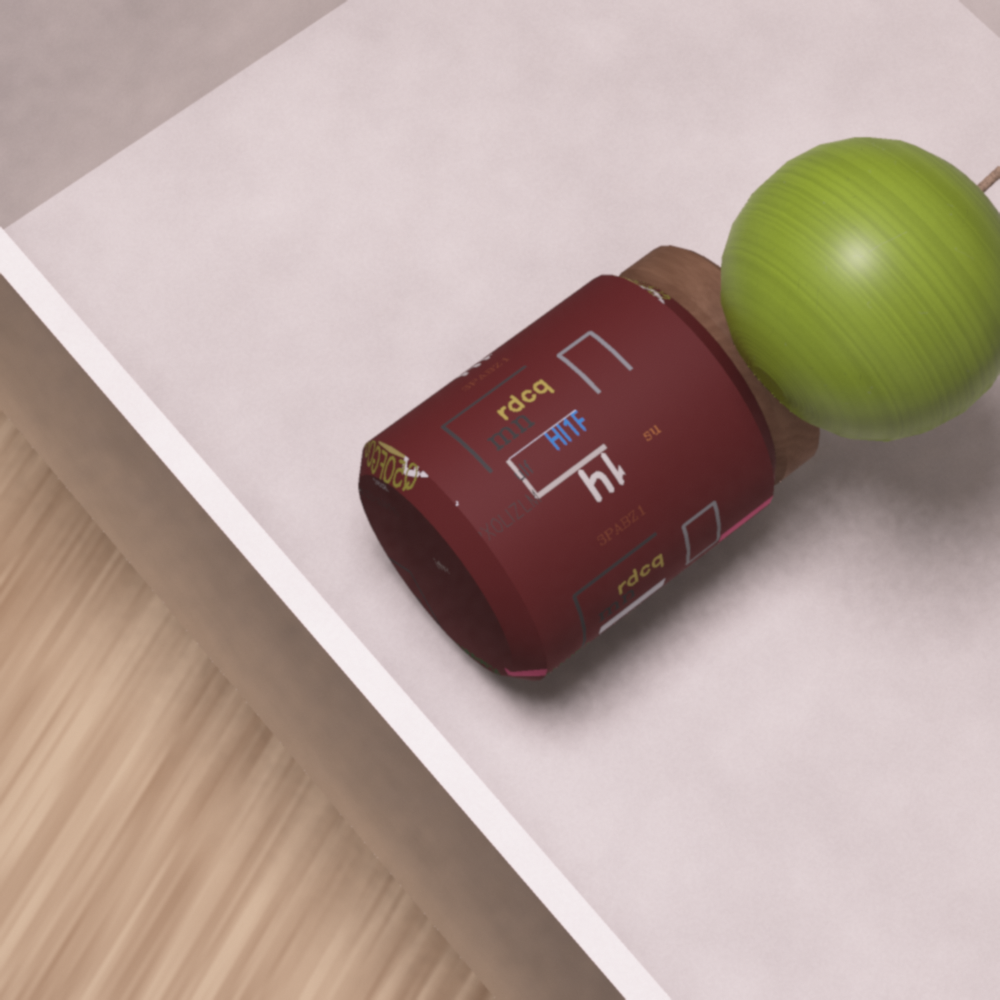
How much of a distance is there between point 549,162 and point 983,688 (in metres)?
0.196

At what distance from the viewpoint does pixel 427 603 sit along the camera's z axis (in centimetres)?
71.2

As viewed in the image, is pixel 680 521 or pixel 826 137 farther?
pixel 826 137

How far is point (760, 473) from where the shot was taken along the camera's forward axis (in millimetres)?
687

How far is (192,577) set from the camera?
672 mm

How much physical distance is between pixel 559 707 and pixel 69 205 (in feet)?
0.673

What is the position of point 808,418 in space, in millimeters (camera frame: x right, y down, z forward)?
(73, -19, 652)

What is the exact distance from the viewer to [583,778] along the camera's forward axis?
0.705 metres

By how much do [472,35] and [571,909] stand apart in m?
0.324

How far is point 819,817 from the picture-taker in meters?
0.699

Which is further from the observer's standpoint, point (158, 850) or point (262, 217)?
point (262, 217)

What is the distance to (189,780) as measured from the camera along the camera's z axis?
2.326ft

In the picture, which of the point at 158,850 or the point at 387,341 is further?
the point at 387,341

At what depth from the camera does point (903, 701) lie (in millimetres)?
713

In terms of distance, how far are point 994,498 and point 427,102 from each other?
0.653ft

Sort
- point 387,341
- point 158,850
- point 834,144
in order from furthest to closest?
point 387,341
point 158,850
point 834,144

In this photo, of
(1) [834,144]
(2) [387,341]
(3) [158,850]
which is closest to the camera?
(1) [834,144]

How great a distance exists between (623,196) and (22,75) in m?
0.171

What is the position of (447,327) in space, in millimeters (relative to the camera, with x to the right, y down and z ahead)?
(-14, -48, 763)

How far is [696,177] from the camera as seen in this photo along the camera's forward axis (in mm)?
783

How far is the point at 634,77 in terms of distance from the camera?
798 millimetres

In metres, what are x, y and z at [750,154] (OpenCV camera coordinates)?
(0.071, -0.098, 0.786)

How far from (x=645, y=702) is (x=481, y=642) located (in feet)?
0.166
